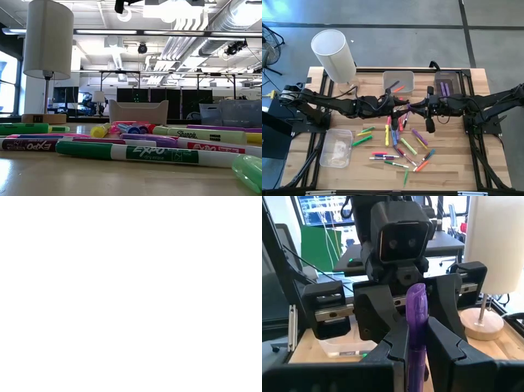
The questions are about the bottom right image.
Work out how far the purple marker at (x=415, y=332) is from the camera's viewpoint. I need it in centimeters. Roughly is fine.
9 cm
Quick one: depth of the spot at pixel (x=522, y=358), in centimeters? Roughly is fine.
46 cm
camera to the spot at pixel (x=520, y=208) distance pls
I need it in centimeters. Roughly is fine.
36 cm
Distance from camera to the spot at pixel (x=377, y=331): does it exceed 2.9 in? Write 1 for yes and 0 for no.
1
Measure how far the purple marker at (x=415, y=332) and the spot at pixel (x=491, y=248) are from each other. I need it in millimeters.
412 mm
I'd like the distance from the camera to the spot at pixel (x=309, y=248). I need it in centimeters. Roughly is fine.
328 cm
